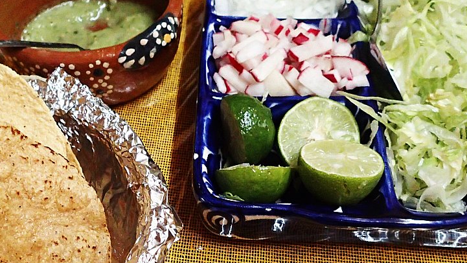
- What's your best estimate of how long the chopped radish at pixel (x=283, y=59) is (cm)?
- approximately 10.4 centimeters
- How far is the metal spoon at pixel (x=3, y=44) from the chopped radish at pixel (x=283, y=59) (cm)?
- approximately 18.2 centimeters
